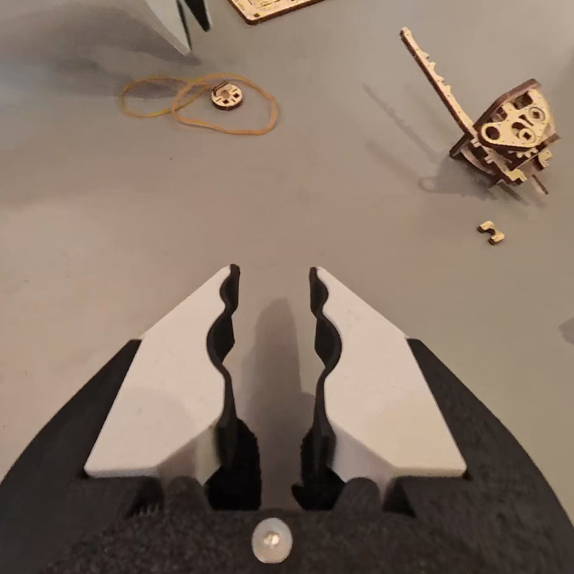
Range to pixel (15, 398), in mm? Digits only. 156
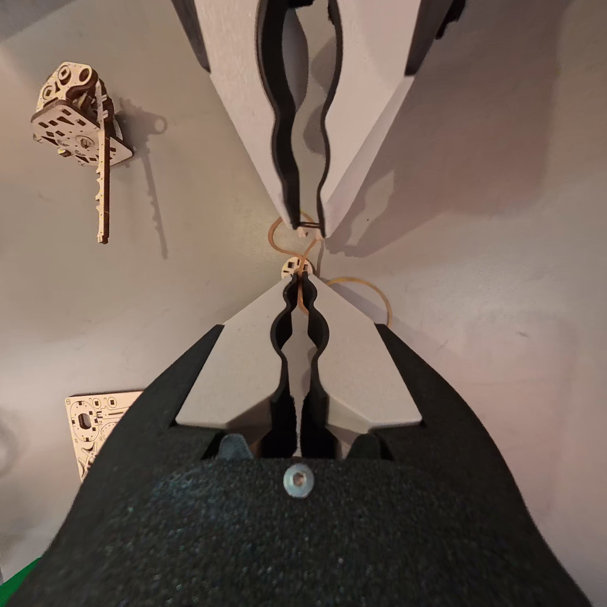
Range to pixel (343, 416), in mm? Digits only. 68
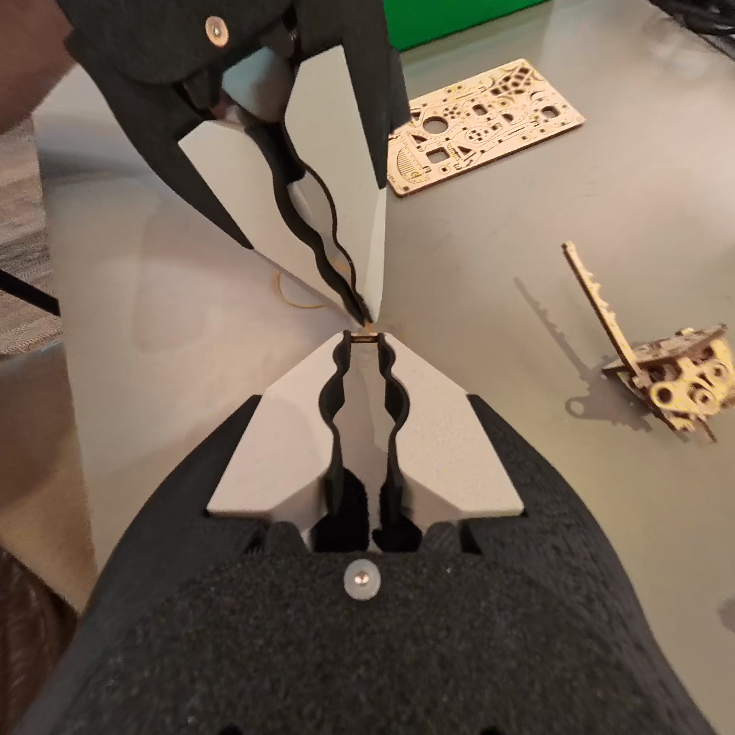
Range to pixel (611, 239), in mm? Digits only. 215
